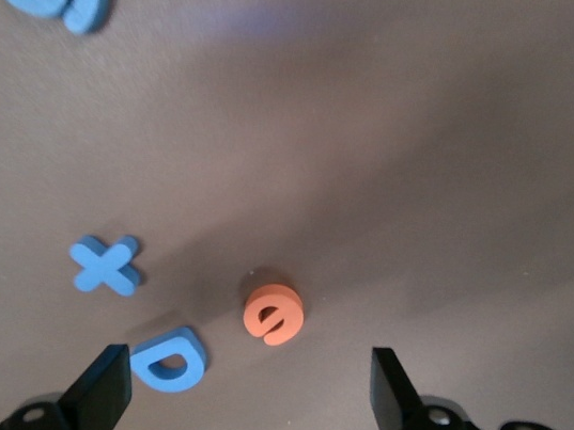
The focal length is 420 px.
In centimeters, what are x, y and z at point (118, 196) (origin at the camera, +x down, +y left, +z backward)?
(-0.7, 6.8, -16.4)

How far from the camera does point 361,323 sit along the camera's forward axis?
0.193 m

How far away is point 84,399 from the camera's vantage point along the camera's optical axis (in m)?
0.116

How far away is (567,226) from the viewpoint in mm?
175

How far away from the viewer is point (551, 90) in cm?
15.2

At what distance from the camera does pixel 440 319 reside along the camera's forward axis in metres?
0.193

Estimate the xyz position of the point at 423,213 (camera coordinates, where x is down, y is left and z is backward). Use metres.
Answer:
(0.000, -0.056, -0.171)

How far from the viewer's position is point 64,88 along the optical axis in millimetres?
147

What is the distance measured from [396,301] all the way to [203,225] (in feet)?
0.303

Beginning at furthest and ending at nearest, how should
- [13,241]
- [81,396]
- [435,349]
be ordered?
[435,349] → [13,241] → [81,396]

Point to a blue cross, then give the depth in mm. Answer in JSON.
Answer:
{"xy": [106, 265], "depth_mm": 170}

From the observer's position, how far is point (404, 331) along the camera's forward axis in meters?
0.195

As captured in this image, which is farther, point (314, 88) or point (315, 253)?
point (315, 253)

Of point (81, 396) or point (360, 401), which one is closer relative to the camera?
point (81, 396)

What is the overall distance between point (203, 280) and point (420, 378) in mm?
119

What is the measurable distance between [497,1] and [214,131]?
109mm

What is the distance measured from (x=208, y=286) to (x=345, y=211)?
0.068 metres

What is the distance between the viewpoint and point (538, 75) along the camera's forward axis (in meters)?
0.150
